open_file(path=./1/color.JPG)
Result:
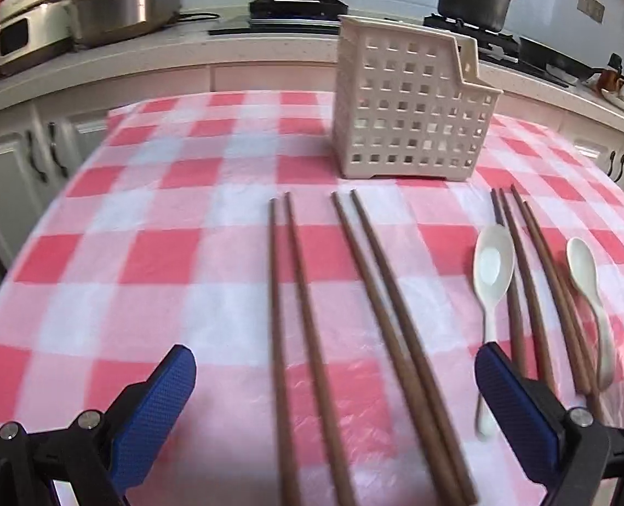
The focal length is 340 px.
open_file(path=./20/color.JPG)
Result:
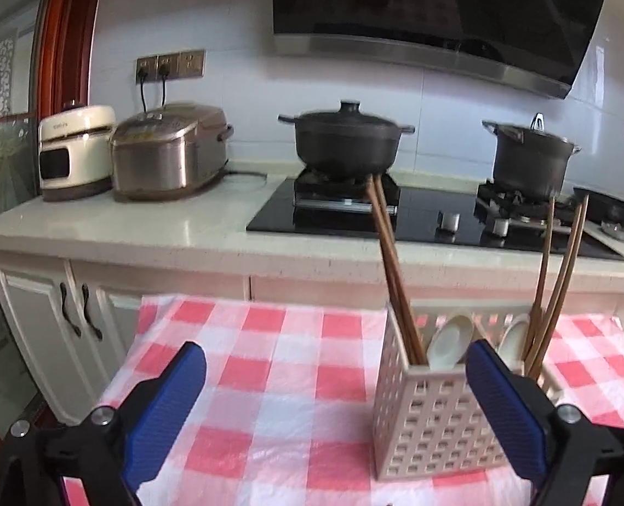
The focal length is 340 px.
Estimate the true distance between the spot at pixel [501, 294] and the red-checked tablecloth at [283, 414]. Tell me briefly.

My estimate is 0.384 m.

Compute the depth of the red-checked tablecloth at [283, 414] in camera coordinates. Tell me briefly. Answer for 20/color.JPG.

It's about 0.327 m away.

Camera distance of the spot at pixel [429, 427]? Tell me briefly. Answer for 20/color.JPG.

The camera is 0.211 m from the spot at pixel [429, 427].

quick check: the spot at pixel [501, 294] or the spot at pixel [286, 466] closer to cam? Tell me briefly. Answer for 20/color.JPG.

The spot at pixel [286, 466].

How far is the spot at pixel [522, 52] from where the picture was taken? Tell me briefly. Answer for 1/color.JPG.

0.866 m.

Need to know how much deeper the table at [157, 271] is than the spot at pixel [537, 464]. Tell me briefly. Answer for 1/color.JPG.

0.160 m, approximately.

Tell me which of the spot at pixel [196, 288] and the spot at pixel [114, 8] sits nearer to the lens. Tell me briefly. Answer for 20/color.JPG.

I'd say the spot at pixel [196, 288].

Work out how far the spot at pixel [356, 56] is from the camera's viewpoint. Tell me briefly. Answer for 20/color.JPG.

Looks like 0.811 m.

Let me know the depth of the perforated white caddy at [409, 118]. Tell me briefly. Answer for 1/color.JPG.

Looks like 0.274 m.

